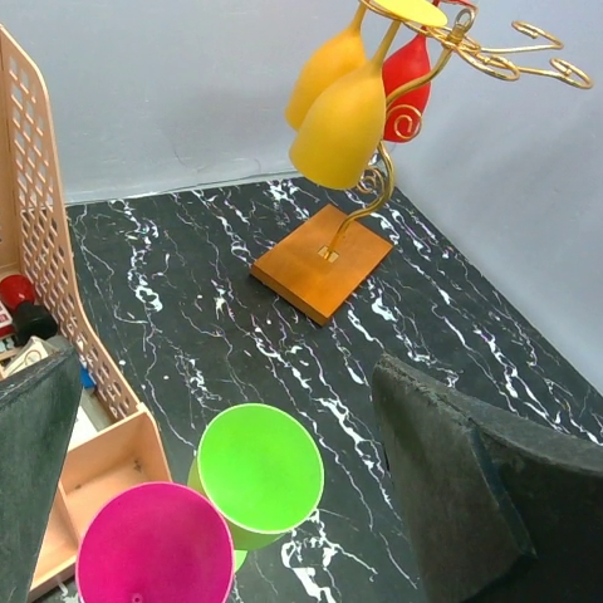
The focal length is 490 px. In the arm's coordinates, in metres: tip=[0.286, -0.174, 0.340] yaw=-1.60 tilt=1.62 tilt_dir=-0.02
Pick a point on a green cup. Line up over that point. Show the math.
Green cup: at (256, 467)
Spot straight below the gripper: (128, 579)
Offset right in the picture ≈ 0.078 m
Offset up in the picture ≈ 0.069 m
Picture right, in the arm's axes = (cos(yaw), sin(yaw)) = (cos(-1.60), sin(-1.60)) = (-0.029, -1.000)
Picture up, in the arm's axes = (-sin(yaw), cos(yaw)) = (1.000, -0.029)
Move = offset right × picture right + offset up × picture up = 0.078 × (-0.029, -1.000) + 0.069 × (1.000, -0.029) = (0.067, -0.080) m
Goal = tip + move = (0.286, -0.174) + (0.067, -0.080) = (0.353, -0.254) m
Distance to move = √(0.067² + (-0.080)²) = 0.104 m
Lined up before the move (within 0.02 m)? 0.104 ≥ 0.02, so no
